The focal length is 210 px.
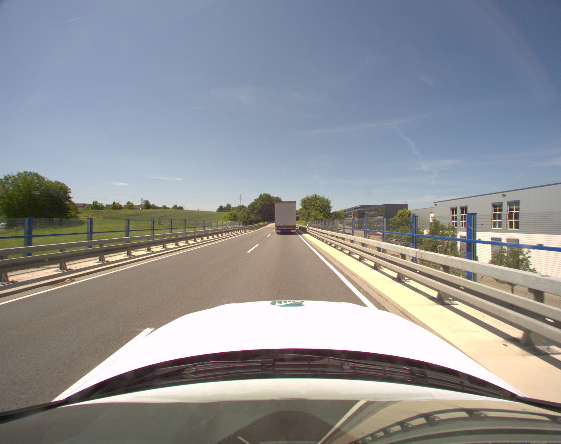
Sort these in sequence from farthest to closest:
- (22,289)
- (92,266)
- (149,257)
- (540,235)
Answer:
(540,235)
(149,257)
(92,266)
(22,289)

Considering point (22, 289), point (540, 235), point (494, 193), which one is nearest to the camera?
point (22, 289)

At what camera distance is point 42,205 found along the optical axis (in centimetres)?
6420

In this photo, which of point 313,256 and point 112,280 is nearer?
point 112,280

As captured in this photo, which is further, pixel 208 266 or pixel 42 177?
pixel 42 177

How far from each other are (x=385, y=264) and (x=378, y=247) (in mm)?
1241

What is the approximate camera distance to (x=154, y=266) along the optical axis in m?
7.44

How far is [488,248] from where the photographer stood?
1729 inches

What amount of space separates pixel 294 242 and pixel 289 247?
3119 millimetres

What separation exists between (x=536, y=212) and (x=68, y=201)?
409 feet

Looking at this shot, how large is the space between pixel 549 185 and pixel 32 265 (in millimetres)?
57126

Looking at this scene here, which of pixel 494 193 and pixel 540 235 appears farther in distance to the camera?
pixel 494 193

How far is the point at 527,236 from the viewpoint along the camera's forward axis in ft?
121

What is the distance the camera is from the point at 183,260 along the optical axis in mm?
8382

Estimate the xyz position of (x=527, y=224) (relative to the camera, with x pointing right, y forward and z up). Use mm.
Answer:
(42648, 36832, -588)

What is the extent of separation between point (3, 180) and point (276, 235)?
292 feet

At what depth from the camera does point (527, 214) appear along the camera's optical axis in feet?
121

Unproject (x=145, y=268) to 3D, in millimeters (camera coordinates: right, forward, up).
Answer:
(-4613, 6977, -1573)

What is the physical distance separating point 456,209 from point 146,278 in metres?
66.7

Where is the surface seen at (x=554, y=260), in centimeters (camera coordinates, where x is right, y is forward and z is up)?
(4250, 3300, -616)

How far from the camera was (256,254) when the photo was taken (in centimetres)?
978

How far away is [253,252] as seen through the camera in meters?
10.8

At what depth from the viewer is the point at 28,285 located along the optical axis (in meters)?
4.97
